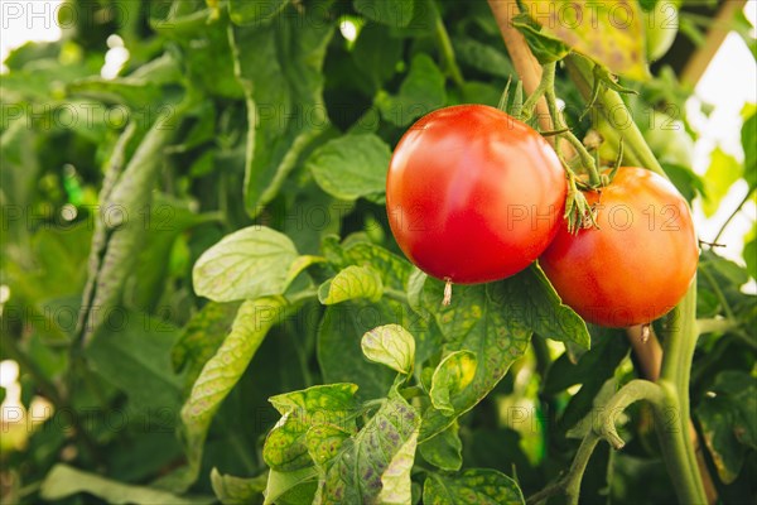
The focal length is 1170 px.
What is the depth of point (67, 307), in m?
0.73
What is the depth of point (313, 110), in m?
0.61
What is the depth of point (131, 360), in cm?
70.1
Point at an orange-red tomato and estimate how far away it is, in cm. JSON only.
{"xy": [473, 193], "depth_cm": 44.1}
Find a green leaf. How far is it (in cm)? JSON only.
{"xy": [120, 222], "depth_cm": 63.8}
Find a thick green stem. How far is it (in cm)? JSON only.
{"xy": [675, 335], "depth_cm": 52.0}
